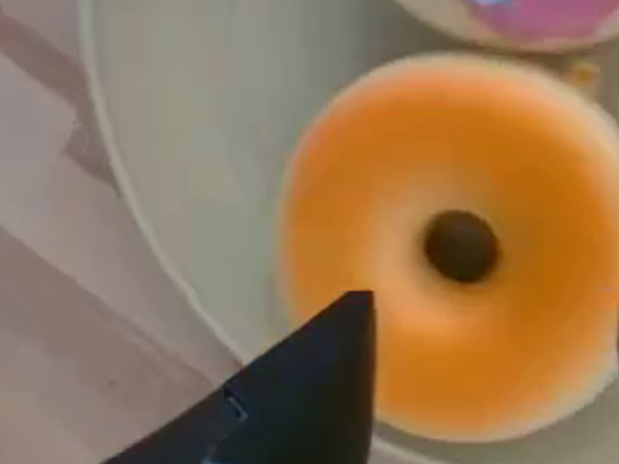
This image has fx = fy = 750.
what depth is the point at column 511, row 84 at Somewhere near 13.5cm.
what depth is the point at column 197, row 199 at Somewhere near 19.9cm.
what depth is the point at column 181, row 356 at Somewhere near 21.7cm.
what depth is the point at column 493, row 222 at Somewhere near 14.4cm.
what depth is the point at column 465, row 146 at Somewhere near 14.0cm.
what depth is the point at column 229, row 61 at Somewhere near 18.6cm.
